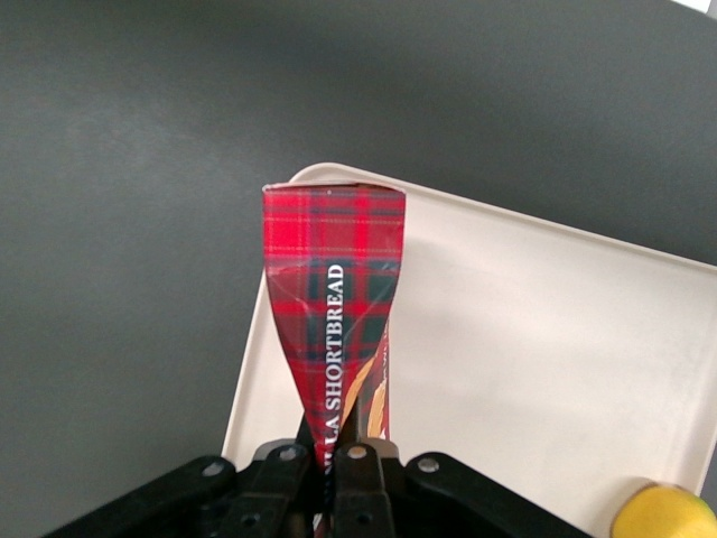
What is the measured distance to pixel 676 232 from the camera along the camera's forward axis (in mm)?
337

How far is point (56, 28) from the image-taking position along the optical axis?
0.280m

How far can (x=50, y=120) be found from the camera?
28.4 centimetres

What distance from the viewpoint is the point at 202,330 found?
1.009 feet

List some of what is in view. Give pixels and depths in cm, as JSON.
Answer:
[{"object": "box", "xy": [337, 303], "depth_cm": 13.7}]

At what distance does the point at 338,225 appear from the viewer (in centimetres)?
13.5

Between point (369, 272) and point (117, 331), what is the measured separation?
0.792 feet

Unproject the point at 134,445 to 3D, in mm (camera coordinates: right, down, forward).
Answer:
(-163, 123, 310)

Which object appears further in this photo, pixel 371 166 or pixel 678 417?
pixel 678 417

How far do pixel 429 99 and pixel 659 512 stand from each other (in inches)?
13.78

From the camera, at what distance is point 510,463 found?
33.9cm

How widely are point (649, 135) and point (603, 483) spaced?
276 millimetres

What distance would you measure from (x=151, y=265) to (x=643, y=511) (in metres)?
0.408

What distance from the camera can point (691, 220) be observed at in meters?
0.337

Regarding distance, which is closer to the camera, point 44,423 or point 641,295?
point 44,423

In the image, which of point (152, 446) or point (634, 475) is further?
point (634, 475)

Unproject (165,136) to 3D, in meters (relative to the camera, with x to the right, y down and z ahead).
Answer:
(-0.133, -0.094, 0.293)

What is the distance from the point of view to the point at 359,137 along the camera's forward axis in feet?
1.003
